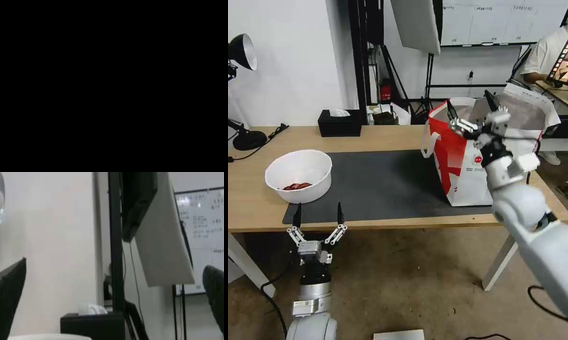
Prompt: I'm trying to tell which is farther from the camera, the spot at pixel 43,285 or the spot at pixel 190,332.
Response: the spot at pixel 190,332

Prompt: Which is nearest the camera out of the spot at pixel 118,290 and the spot at pixel 51,288?
Response: the spot at pixel 51,288

Prompt: What depth would a depth sensor at the camera report for the spot at pixel 194,186 in meters?
Response: 2.93 metres

Prompt: how far the spot at pixel 190,332 from the spot at pixel 144,245
In meters, please.
Response: 1.43 metres

